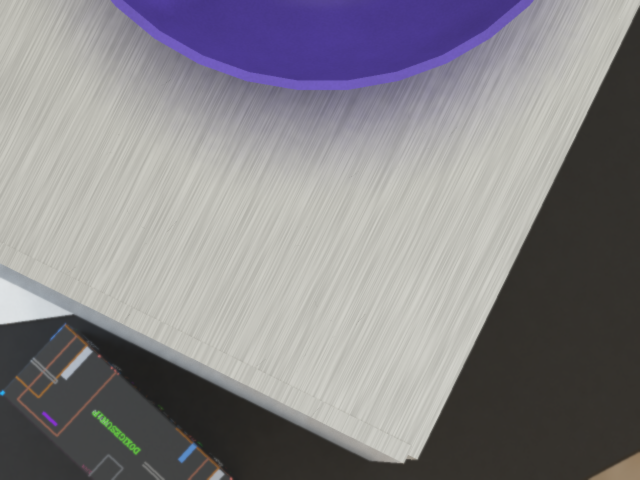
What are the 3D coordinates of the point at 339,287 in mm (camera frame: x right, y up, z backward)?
(7, -16, -863)

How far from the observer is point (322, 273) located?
863 mm

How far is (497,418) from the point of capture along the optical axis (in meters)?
1.407

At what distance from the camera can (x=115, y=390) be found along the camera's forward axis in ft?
4.373

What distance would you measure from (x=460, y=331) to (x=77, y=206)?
135 millimetres

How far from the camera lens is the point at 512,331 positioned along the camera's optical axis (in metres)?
1.411

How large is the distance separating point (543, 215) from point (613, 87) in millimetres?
81

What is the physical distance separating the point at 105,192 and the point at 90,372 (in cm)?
47.8

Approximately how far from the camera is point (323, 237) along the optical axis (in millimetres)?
864

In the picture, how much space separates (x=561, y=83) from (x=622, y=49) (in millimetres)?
564

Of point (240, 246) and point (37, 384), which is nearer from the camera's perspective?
point (240, 246)

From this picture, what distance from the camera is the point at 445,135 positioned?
86.7 cm

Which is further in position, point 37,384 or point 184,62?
point 37,384

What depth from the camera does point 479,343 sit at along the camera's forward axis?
1.410 m

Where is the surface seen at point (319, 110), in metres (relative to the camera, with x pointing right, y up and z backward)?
(0.000, 0.044, -0.868)

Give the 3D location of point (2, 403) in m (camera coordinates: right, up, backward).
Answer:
(-0.173, -0.089, -1.407)

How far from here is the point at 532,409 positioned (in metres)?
1.407

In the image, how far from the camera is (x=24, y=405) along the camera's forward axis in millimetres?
1332

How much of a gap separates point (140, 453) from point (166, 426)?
0.063ft

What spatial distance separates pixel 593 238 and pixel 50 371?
12.13 inches
